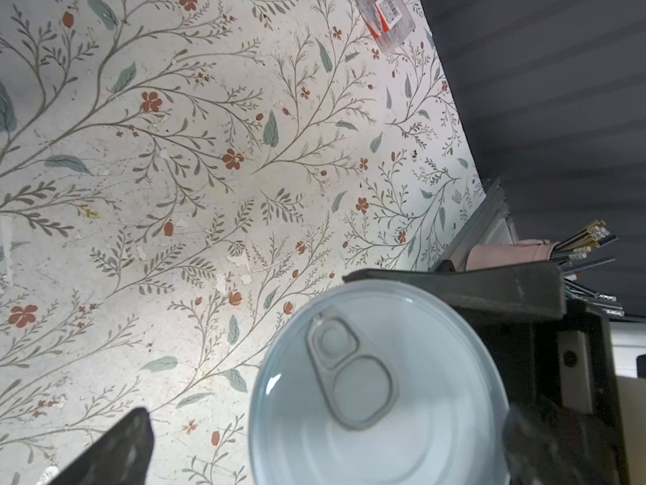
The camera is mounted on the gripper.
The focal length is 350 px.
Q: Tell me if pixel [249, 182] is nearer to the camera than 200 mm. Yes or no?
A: no
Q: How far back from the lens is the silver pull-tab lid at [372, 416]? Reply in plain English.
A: Around 104 mm.
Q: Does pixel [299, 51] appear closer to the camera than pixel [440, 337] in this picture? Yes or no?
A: no
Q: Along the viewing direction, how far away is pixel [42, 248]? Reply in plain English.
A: Somewhere near 235 mm.
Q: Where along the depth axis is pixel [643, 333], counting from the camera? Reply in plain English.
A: Around 334 mm.
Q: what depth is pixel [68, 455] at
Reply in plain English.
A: It's roughly 246 mm from the lens.
